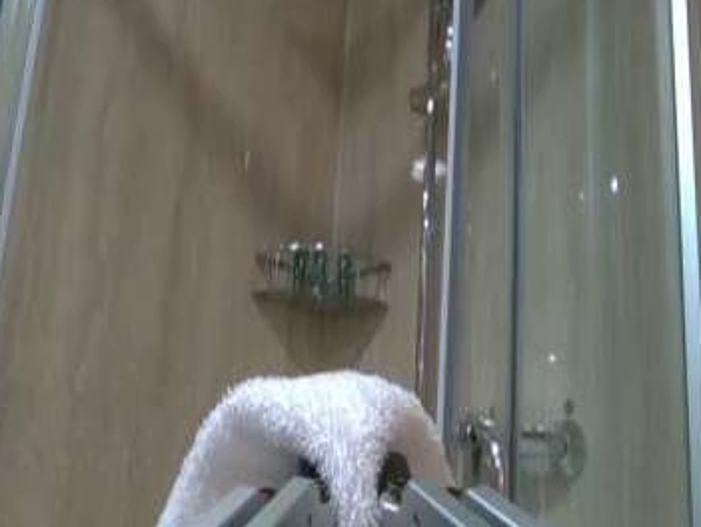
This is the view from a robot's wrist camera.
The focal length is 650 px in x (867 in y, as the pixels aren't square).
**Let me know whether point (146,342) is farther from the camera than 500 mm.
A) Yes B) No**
A

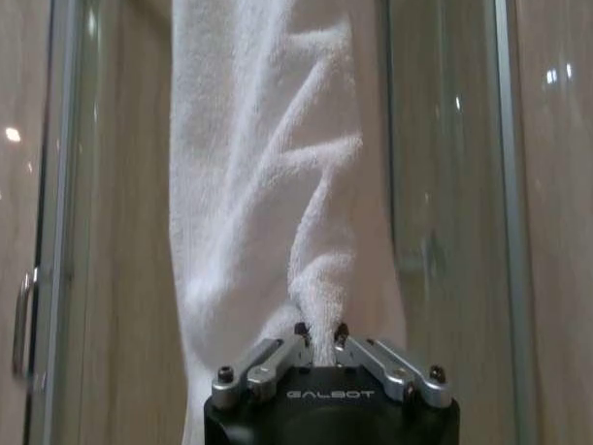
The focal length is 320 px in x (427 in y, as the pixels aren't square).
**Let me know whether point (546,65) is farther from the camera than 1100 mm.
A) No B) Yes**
A

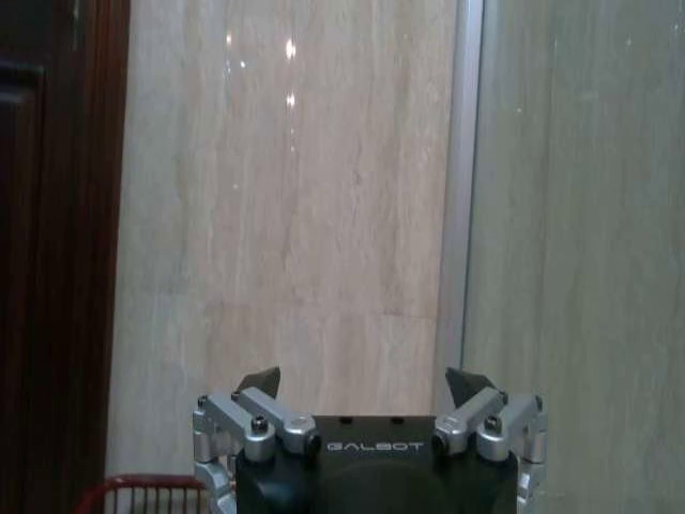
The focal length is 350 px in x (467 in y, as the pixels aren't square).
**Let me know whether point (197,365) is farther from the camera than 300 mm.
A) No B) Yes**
B

